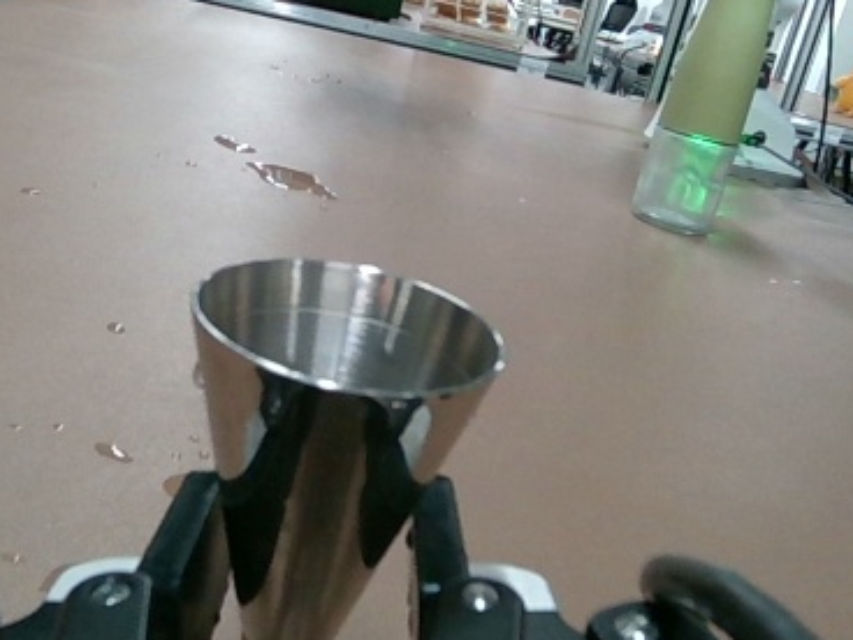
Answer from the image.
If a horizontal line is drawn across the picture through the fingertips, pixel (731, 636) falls below it.
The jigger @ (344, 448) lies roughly 0.054 m from the fingertips.
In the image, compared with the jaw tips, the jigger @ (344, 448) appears higher.
